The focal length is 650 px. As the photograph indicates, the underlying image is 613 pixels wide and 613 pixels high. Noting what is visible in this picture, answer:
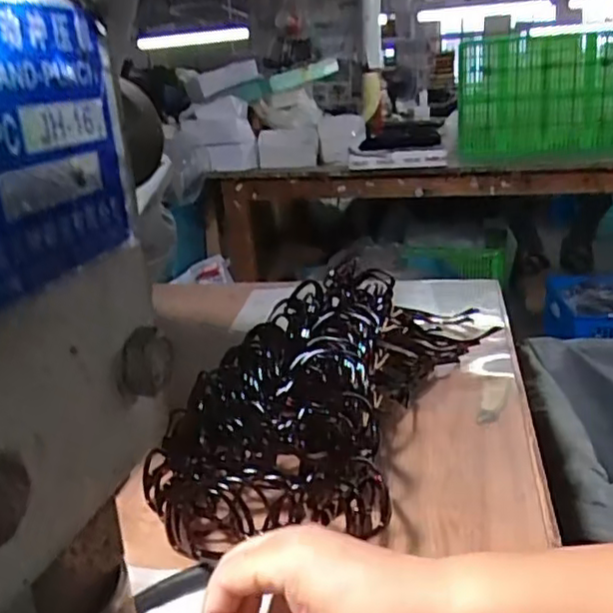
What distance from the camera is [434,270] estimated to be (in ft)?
8.39

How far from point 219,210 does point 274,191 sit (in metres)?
0.24

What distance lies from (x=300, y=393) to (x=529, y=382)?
0.54m

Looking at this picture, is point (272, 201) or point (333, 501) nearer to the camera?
point (333, 501)

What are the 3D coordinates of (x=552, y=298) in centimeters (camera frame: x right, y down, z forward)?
(84.5, -2.9, 223.2)

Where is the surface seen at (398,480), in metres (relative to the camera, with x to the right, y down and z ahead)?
(0.076, 0.143, 0.533)

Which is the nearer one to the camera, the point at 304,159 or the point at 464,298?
the point at 464,298

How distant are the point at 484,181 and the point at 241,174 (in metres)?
0.91

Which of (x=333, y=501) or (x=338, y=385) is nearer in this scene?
(x=333, y=501)

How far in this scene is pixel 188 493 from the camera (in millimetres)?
488

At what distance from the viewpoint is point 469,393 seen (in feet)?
2.17

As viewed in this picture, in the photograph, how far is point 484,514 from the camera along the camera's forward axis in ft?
1.61

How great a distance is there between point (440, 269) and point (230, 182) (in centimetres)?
90.9

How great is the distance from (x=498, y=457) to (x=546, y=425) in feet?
1.04

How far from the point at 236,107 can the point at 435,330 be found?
174.6 cm

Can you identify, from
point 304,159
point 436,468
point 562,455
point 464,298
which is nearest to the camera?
point 436,468

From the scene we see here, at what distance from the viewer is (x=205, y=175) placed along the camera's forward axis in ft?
8.00

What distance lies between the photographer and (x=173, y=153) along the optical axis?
2491 millimetres

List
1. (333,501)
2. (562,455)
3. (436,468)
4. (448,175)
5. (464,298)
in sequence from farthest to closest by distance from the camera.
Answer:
1. (448,175)
2. (464,298)
3. (562,455)
4. (436,468)
5. (333,501)

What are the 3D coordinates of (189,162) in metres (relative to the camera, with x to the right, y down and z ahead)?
(-0.429, -0.528, 2.378)

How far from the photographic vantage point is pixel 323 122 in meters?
2.44

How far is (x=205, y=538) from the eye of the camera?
1.569 ft

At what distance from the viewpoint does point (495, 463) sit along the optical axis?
0.56 metres
